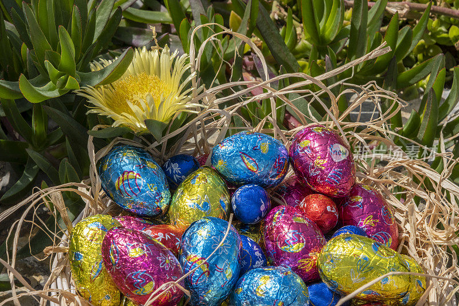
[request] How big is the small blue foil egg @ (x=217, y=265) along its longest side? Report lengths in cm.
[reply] 5.6 cm.
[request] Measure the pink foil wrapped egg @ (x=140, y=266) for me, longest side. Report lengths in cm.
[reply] 6.0 cm.
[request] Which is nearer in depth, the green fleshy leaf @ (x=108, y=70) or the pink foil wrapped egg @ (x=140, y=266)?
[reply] The pink foil wrapped egg.
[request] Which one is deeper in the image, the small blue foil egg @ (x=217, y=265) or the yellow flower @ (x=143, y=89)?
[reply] The yellow flower.
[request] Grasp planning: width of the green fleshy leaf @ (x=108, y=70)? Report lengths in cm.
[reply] 1.2 cm.
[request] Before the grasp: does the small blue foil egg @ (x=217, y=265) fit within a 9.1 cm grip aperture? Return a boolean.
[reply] True
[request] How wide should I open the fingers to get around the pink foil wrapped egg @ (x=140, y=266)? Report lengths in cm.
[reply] 3.8 cm.
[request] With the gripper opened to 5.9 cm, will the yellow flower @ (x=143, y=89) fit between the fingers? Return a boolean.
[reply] False
